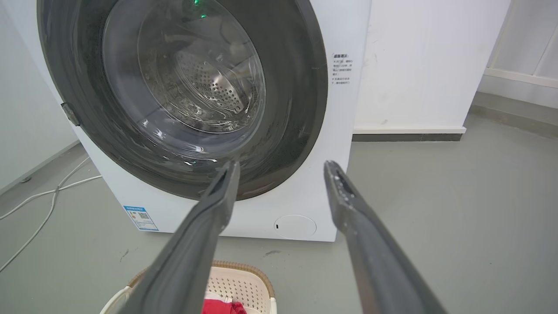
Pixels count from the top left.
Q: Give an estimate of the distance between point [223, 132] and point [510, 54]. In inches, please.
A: 59.8in
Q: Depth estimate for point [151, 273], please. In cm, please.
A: 6.2cm
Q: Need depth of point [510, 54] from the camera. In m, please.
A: 1.042m
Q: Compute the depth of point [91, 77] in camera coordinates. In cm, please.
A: 38.1cm
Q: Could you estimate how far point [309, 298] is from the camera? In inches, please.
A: 20.6in
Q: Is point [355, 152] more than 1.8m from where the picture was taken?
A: no
